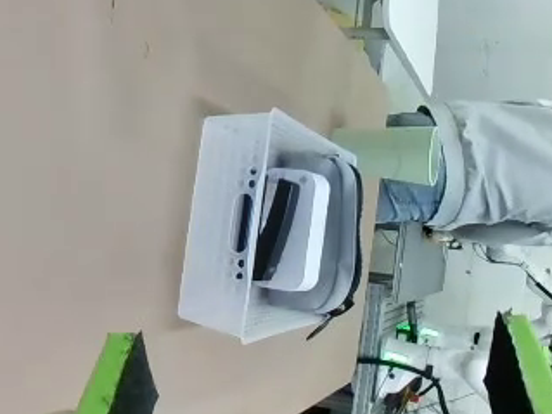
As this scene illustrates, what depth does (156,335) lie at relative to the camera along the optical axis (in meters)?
0.55

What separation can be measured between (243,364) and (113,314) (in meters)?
0.27

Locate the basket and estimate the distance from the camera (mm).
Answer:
(224, 226), 573 mm

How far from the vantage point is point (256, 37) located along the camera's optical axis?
676 millimetres

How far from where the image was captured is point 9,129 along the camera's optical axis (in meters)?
0.37

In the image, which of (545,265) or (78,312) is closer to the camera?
(78,312)

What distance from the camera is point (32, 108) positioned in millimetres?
386

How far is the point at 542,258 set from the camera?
339.1 cm

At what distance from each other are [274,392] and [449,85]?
342.4cm

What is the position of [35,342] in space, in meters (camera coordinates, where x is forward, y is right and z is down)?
(0.408, -0.167, 0.095)

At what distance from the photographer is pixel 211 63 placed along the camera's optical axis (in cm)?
59.4

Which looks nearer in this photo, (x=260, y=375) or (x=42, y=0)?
(x=42, y=0)

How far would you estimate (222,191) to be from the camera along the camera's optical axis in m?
0.58

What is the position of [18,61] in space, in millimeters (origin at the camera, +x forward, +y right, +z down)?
(368, -165, -91)

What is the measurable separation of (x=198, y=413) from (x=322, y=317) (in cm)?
19.6

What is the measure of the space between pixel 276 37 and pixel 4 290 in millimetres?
462

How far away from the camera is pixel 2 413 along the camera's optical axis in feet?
1.25

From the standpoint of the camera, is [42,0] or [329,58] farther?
[329,58]
